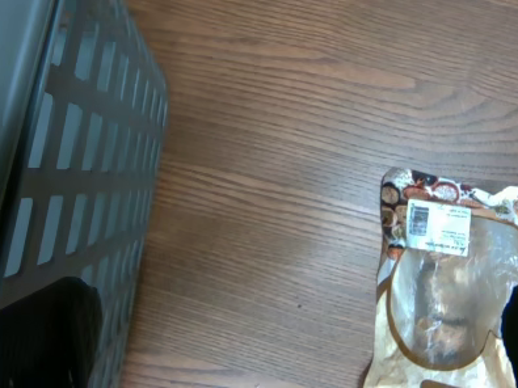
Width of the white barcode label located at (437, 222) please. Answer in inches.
Something like 1.9 inches.

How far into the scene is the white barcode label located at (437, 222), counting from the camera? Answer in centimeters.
Approximately 34.0 centimeters.

